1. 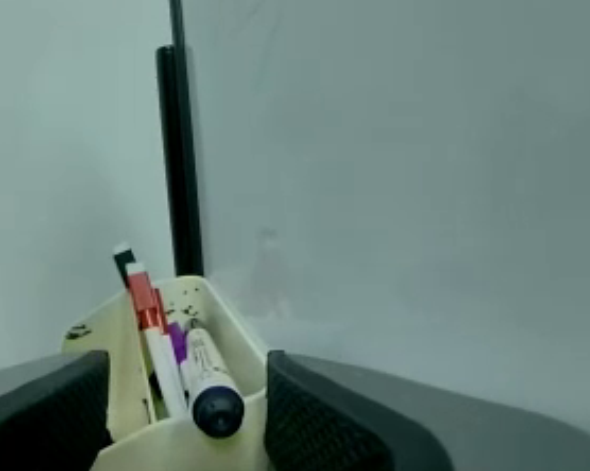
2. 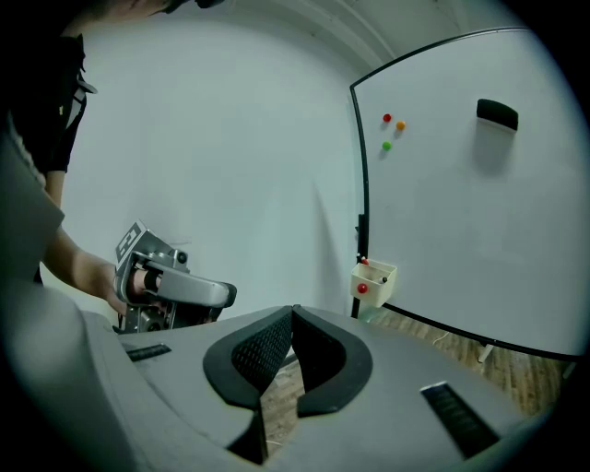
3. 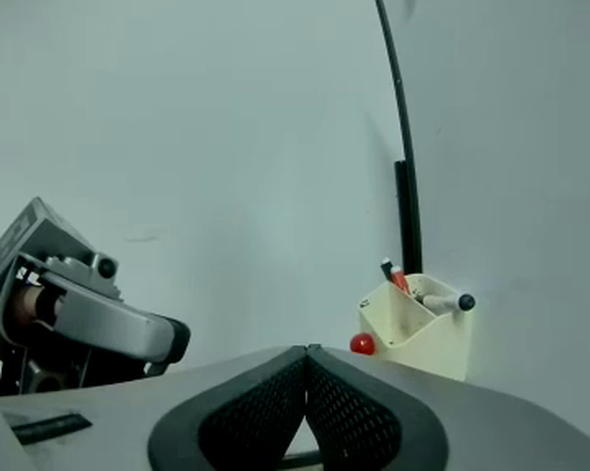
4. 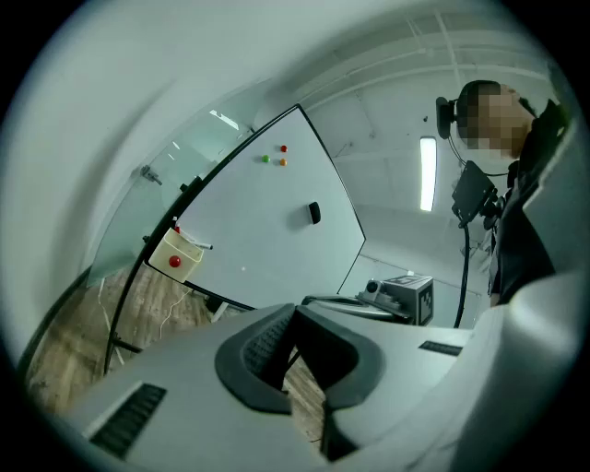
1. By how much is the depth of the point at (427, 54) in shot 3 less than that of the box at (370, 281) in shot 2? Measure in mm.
144 mm.
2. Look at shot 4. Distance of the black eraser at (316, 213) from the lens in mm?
673 mm.
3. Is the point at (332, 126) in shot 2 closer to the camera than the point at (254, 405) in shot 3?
Nope.
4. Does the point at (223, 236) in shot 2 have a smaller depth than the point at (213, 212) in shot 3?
Yep.
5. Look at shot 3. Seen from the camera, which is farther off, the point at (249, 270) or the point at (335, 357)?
The point at (249, 270).
